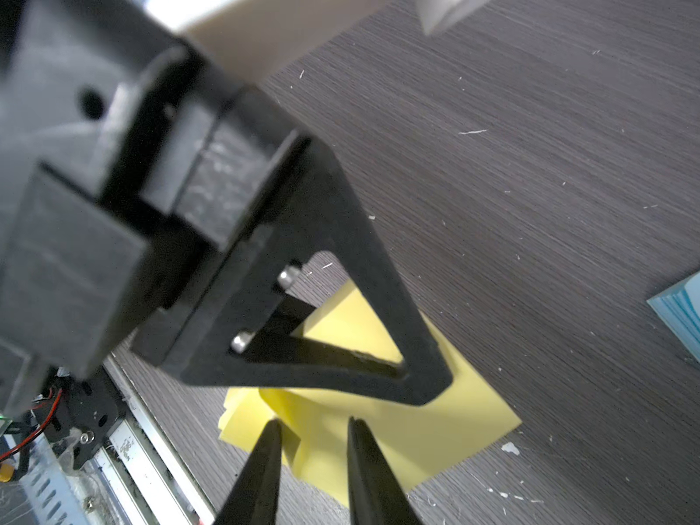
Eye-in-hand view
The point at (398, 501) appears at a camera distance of 6.3 cm.
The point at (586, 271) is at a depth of 23.8 cm.
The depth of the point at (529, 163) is 26.5 cm.
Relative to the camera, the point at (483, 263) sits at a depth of 24.9 cm.
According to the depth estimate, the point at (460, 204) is 26.3 cm from the camera.
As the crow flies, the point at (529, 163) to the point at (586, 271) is 9.2 cm.
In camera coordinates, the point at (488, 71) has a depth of 29.2 cm.
